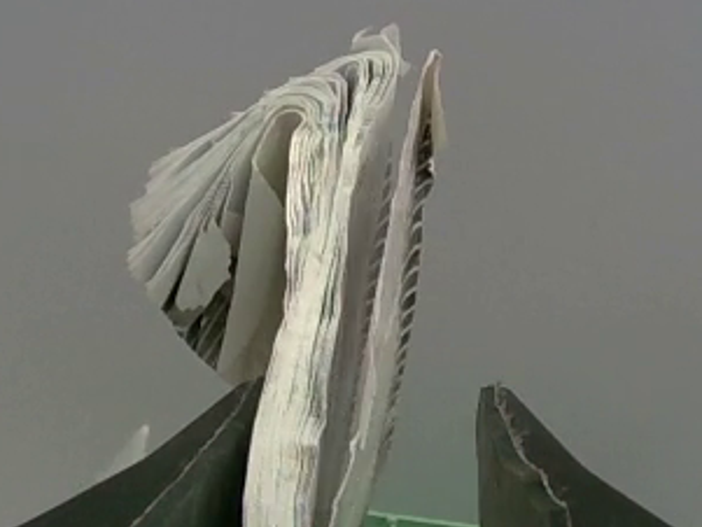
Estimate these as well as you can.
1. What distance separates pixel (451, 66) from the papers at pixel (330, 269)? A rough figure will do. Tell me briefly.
About 382 millimetres, straight-line.
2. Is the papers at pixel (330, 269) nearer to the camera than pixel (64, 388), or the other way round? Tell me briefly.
The papers at pixel (330, 269).
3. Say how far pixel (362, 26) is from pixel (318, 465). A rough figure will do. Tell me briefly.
Straight line: 399 millimetres.
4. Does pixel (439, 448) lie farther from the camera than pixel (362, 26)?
Yes.
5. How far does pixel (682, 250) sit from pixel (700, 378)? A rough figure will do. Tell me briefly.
approx 102 millimetres
